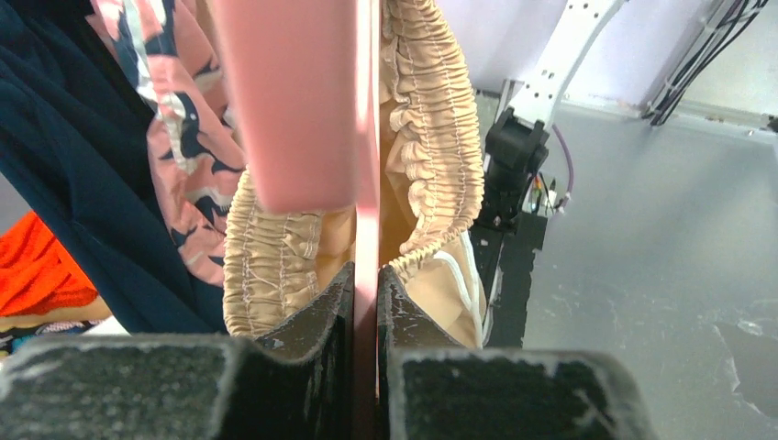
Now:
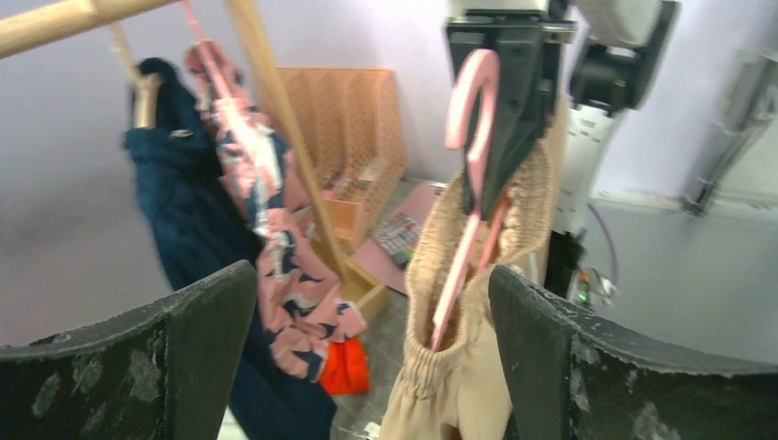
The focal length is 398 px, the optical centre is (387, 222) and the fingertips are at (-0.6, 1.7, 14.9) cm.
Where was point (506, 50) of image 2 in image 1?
out of view
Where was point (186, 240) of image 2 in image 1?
[5, 86]
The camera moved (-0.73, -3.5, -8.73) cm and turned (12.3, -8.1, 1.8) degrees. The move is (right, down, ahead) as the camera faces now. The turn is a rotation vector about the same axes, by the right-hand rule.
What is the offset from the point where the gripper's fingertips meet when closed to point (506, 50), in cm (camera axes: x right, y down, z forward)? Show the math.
In image 1: out of view, so can't triangulate
Depth ≈ 23.6 cm
Right of the camera = (x - centre x) × depth / focal length = (506 - 387) × 23.6 / 398 = 7.1 cm
Down from the camera = (y - centre y) × depth / focal length = (50 - 222) × 23.6 / 398 = -10.2 cm
Offset = (right, down, depth) - fingertips = (7.1, -10.2, 23.6) - (-0.6, 1.7, 14.9) = (7.7, -11.9, 8.7) cm
Is that point where the fingertips would close? no
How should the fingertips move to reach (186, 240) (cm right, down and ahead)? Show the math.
In image 1: (5, 86)
Lens distortion: small
Corrected for the turn = (5, 86) rotated by (-12.3, 8.1, -1.8) degrees = (111, 195)
Disparity in x = 111 - 186 = -75 px
Pixels from centre = 111 - 387 = -276 px
Depth = (focal length × move right - pixels from centre × move ahead) / disparity = (398 × (-0.73) - (-276) × (-8.73)) / (-75) = (-290.54 - 2409.48) / (-75) = -2700.02 / (-75) = 36.0 cm
Right of the camera ≈ -18.4 cm
Down from the camera ≈ 1.7 cm
Offset = (right, down, depth) - fingertips = (-18.4, 1.7, 36.0) - (-0.6, 1.7, 14.9) = (-17.8, 0.0, 21.1) cm
Is that point where the fingertips would close? no
